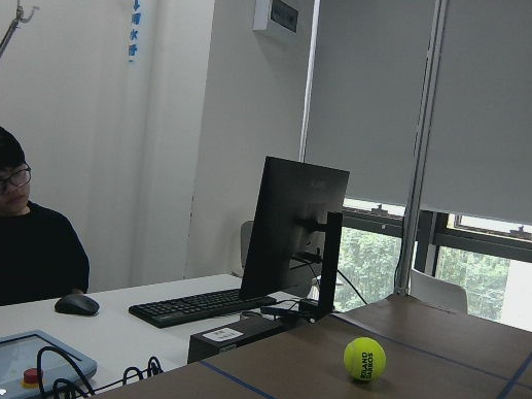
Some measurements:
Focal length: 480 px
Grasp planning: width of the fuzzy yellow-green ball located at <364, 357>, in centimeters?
About 7 centimeters.

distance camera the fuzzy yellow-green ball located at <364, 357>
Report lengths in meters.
About 0.77 meters.

